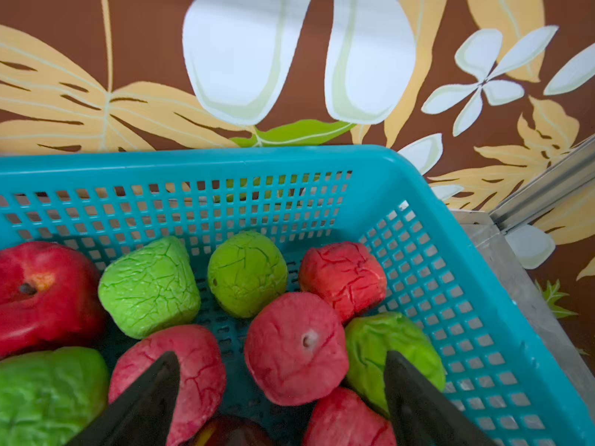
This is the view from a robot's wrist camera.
### From the camera's view, if the gripper moved a little rightward, would the space between it and the red apple near column 27, row 304 get smaller or larger?
Larger.

### If the red apple near column 27, row 304 were pushed directly away from the centre of the photo, which way would it move in the image, right or left?
Left.

